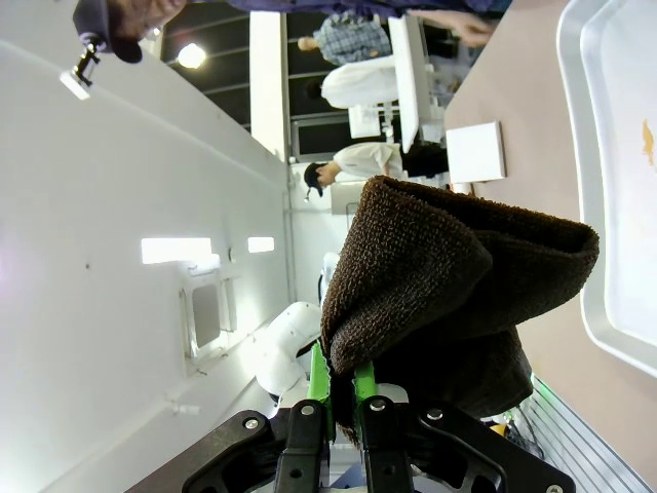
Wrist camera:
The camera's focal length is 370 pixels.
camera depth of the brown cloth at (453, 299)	4.3in
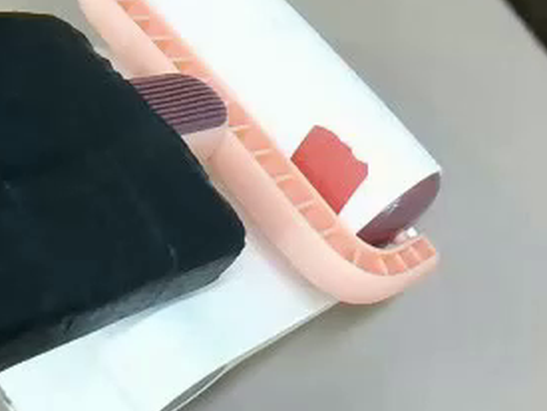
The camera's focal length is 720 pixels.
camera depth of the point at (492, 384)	9.2in
